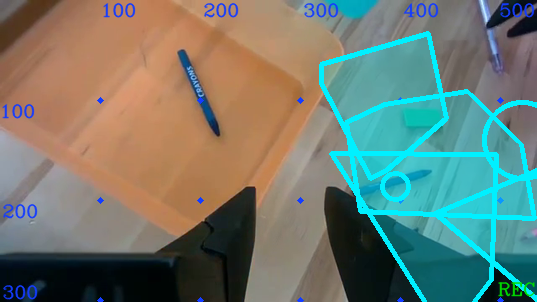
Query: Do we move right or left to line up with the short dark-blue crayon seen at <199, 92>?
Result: left
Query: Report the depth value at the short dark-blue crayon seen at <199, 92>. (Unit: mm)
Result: 246mm
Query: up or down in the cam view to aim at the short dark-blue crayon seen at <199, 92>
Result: up
